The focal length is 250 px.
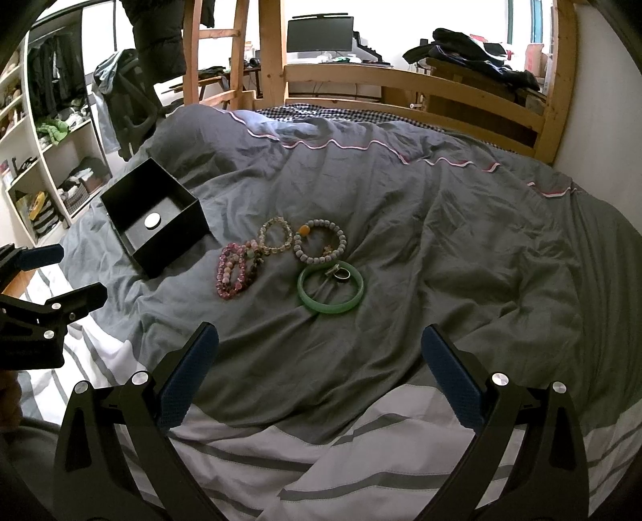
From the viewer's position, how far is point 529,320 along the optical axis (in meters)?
0.18

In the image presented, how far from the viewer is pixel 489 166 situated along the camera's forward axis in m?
0.41

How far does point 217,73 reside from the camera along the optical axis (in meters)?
1.38

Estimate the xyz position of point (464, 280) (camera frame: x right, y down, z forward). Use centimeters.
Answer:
(16.7, 2.5, 25.5)

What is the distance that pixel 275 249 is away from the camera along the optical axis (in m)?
0.29

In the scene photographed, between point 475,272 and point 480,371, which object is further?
point 475,272

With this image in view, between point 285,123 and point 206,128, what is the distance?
0.858ft

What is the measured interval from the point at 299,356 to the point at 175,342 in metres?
0.13

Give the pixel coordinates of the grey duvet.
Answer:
[441, 225]

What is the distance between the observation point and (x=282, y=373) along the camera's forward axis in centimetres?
20.8

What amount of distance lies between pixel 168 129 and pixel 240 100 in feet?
2.08

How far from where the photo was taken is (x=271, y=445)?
0.509 ft

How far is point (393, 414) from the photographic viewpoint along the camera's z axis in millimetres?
144

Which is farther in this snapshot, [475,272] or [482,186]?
[482,186]

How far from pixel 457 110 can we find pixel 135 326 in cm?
105.8

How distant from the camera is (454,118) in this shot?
719 mm

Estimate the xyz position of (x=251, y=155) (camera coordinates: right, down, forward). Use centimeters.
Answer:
(-13.9, -20.7, 45.1)

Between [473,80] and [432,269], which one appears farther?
[473,80]
